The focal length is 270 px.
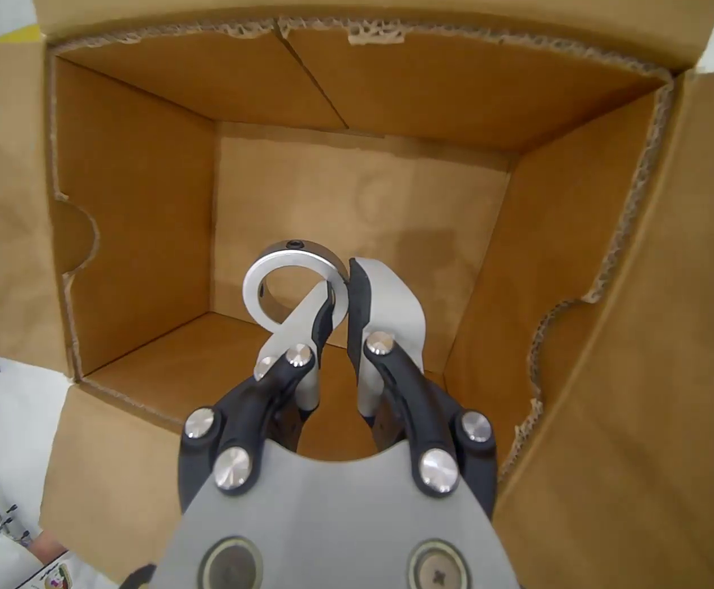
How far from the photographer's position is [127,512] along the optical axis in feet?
0.556

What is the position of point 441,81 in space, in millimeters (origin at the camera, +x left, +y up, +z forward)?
(-40, 102, 123)

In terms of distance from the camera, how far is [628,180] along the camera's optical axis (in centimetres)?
9.9

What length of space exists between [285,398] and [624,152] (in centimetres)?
16.0

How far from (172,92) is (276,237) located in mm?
147

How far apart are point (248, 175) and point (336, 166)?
96 millimetres

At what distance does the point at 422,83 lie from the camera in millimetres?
128

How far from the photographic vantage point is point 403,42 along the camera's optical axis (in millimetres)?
99

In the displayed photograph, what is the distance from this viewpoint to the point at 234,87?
17.2 cm

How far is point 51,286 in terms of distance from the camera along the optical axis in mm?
168

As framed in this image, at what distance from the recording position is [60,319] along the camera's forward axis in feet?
0.578

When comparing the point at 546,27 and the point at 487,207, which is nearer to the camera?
the point at 546,27

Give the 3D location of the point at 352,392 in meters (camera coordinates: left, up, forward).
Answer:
(0.006, -0.086, 0.238)

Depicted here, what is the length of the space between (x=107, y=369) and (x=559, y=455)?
30.9 cm

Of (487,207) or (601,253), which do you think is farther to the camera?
(487,207)

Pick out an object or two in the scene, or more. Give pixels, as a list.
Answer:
- metal ring (294,252)

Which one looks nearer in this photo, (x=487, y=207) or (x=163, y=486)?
(x=163, y=486)

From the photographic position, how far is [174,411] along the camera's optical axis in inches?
7.28
